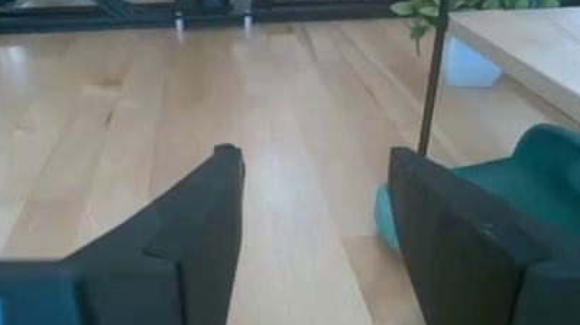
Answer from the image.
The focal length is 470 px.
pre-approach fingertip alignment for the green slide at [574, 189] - Right 21 cm / down 12 cm
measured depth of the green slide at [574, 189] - 34 cm
